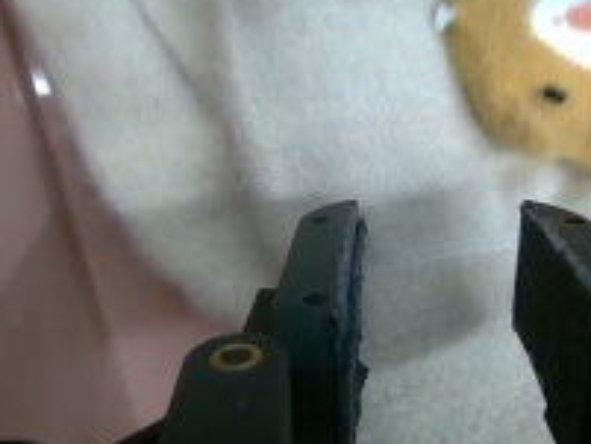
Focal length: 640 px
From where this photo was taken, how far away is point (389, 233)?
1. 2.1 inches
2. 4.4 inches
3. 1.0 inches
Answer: 2. 4.4 inches
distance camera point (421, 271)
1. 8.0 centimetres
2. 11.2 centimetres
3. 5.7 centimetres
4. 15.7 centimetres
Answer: 2. 11.2 centimetres
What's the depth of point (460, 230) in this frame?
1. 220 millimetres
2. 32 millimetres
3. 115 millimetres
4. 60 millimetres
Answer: 3. 115 millimetres
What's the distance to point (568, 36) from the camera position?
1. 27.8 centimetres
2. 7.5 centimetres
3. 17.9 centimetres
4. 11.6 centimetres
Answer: 4. 11.6 centimetres
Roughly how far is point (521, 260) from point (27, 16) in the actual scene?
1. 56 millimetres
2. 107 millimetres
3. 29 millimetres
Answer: 2. 107 millimetres
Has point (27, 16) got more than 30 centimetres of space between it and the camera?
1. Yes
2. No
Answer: 2. No
